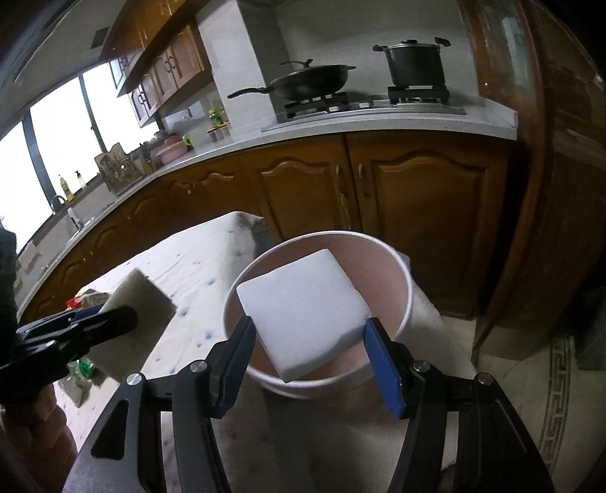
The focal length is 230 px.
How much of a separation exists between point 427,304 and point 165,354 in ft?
1.519

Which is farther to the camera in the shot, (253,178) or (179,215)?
(179,215)

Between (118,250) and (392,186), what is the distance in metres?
1.512

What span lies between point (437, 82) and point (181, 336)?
91.1 cm

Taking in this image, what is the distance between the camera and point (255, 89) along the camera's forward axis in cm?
73.0

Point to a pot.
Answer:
(415,65)

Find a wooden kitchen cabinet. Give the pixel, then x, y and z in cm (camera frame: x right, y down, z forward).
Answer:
(417, 197), at (30.2, -17.3, 57.8)

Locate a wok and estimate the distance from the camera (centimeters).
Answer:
(314, 82), 67.5 centimeters

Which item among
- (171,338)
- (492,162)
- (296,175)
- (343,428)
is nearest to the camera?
(343,428)

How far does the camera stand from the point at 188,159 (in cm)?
102.9

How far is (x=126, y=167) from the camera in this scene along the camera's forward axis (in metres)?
1.282

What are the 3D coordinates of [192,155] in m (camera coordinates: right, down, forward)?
(-0.627, -0.577, 1.077)

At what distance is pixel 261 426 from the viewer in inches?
6.62

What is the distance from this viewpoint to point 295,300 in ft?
0.390

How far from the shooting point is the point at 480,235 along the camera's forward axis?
1.741 ft

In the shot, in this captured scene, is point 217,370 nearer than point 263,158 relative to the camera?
Yes

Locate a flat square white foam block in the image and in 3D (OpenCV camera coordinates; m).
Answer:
(303, 303), at (-0.002, 0.022, 0.117)

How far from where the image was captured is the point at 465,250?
1.934 feet

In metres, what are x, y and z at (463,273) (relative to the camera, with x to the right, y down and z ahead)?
(0.509, 0.041, 0.642)

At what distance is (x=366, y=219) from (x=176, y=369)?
65.9cm

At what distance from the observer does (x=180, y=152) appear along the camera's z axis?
1.583m
